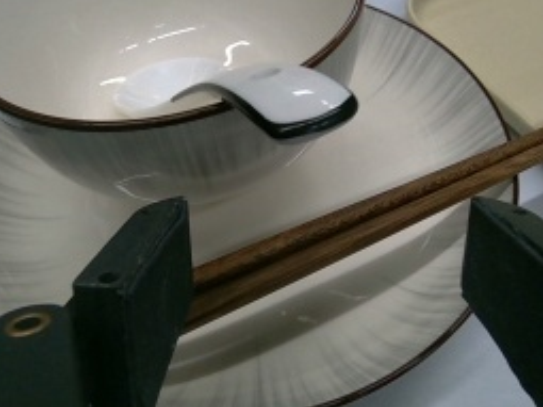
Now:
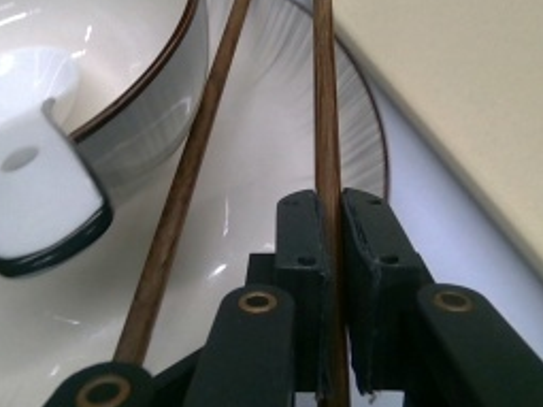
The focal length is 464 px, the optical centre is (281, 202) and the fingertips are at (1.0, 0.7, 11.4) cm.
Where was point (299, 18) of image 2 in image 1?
[415, 38]
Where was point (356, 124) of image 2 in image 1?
[475, 123]
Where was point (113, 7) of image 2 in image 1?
[266, 28]
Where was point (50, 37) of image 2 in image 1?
[208, 52]
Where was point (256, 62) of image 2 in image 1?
[372, 80]
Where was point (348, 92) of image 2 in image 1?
[465, 97]
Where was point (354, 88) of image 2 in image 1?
[471, 93]
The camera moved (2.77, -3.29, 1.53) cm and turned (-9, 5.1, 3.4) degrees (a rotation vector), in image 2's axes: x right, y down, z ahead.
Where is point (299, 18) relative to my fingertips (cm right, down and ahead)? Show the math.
Match in image 1: (415, 38)
Lens distortion: small
Without the rotation = (415, 38) rotated by (9, -5.1, -3.4) degrees = (367, -52)
Parallax in y = -52 − 18 = -70 px
Pixels from centre = -52 − 202 = -254 px
Depth = (focal length × move down − pixels from centre × move ahead) / parallax = (464 × (-3.29) − (-254) × 1.53) / (-70) = (-1526.56 − (-388.62)) / (-70) = -1137.94 / (-70) = 16.3 cm
Right of the camera = (x − centre x) × depth / focal length = (299 − 281) × 16.3 / 464 = 0.6 cm
Down from the camera = (y − centre y) × depth / focal length = (18 − 202) × 16.3 / 464 = -6.5 cm
Offset = (right, down, depth) − fingertips = (0.6, -6.5, 16.3) − (1.0, 0.7, 11.4) = (-0.4, -7.2, 4.9) cm
If I closed now, would that point be between the fingertips? no
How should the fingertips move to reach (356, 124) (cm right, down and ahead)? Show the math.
Match in image 1: (475, 123)
Lens distortion: small
Without the rotation = (475, 123) rotated by (9, -5.1, -3.4) degrees = (428, 39)
Parallax in y = 39 − 124 = -85 px
Pixels from centre = 39 − 202 = -163 px
Depth = (focal length × move down − pixels from centre × move ahead) / parallax = (464 × (-3.29) − (-163) × 1.53) / (-85) = (-1526.56 − (-249.39)) / (-85) = -1277.17 / (-85) = 15.0 cm
Right of the camera = (x − centre x) × depth / focal length = (356 − 281) × 15.0 / 464 = 2.4 cm
Down from the camera = (y − centre y) × depth / focal length = (124 − 202) × 15.0 / 464 = -2.5 cm
Offset = (right, down, depth) − fingertips = (2.4, -2.5, 15.0) − (1.0, 0.7, 11.4) = (1.4, -3.2, 3.6) cm
If I closed now, would that point be between the fingertips? no
